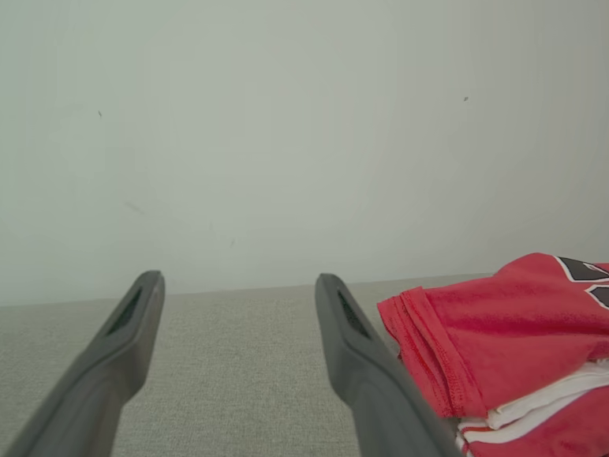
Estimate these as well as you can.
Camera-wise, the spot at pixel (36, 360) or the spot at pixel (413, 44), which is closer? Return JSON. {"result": "spot at pixel (36, 360)"}
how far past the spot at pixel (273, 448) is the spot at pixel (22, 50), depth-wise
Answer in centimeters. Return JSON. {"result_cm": 30.2}
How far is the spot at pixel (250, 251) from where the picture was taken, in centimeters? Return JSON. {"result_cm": 68.1}
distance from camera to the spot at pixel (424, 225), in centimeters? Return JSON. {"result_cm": 67.7}
